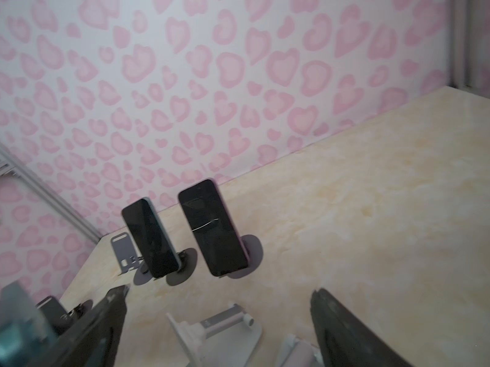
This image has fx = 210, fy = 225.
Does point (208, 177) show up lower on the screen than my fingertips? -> No
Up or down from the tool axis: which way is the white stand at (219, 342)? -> Down
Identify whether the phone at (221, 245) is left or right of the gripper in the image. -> Right
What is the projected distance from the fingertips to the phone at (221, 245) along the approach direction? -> 19.0 centimetres
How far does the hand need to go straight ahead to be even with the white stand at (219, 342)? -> 10.6 centimetres
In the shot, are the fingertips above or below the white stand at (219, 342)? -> Above
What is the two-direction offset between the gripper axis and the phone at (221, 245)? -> 1.1 centimetres to the right, 14.1 centimetres down
